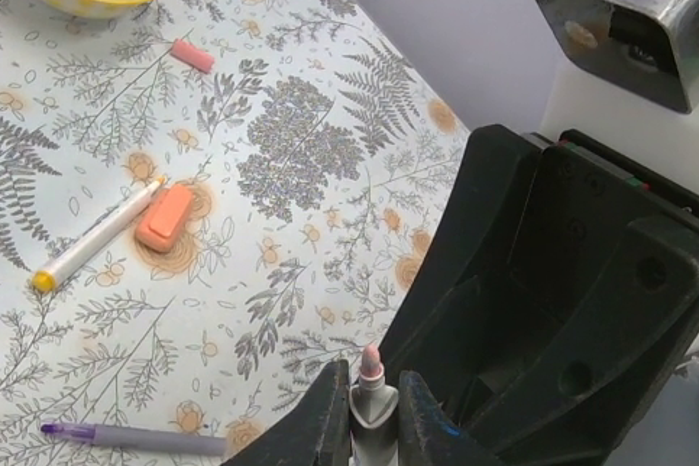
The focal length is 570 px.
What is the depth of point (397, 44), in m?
0.650
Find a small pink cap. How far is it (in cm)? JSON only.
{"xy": [372, 369], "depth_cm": 13.0}
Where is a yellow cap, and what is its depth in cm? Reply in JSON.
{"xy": [41, 282], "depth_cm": 31.2}
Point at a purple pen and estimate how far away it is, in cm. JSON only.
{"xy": [138, 439], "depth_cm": 31.8}
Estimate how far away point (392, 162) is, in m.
0.545
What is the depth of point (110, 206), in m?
0.360
